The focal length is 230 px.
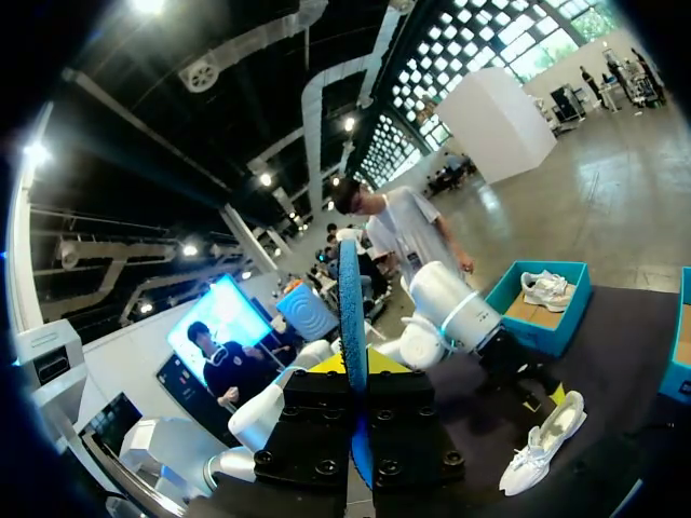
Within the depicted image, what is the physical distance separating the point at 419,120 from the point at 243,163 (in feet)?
17.315

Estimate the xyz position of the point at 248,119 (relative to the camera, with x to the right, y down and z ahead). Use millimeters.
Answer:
(-2281, -2978, 3515)

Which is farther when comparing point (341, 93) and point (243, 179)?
point (243, 179)

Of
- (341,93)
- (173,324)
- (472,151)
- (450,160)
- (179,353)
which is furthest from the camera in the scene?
(450,160)

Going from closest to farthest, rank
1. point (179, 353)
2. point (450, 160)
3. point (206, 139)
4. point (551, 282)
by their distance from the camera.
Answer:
point (551, 282), point (179, 353), point (206, 139), point (450, 160)

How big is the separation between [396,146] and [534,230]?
225.36 inches

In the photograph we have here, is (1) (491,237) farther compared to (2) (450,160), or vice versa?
(2) (450,160)

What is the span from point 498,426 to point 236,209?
6.771 meters

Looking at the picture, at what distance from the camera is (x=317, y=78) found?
3518mm

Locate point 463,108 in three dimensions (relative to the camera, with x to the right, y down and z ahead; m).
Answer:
(2.535, -3.869, 4.197)

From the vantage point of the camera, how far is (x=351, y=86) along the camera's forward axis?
4.461 metres

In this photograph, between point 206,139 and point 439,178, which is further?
point 439,178

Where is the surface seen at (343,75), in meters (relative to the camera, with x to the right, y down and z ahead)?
(-0.385, -4.324, 3.811)

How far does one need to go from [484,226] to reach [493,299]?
3.485 m

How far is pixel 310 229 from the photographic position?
6906 mm

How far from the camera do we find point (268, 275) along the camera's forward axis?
5830 mm

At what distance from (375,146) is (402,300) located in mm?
5660

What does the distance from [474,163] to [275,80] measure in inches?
208.67

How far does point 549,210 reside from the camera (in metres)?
2.381

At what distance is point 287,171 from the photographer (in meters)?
6.251

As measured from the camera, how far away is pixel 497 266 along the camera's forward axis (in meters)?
2.515

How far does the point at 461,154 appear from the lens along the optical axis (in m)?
6.000

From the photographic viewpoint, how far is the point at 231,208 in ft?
17.421
